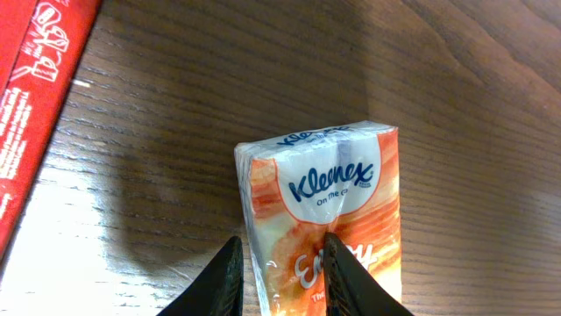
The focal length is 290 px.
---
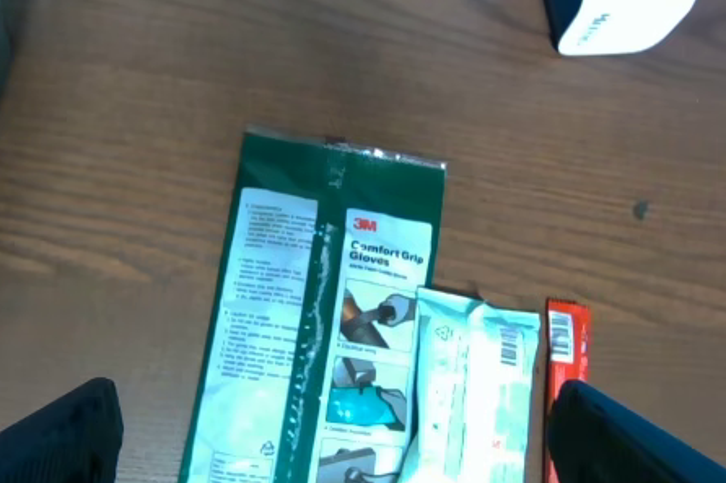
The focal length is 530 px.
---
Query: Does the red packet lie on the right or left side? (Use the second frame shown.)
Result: Right.
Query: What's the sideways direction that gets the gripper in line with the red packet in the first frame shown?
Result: Left.
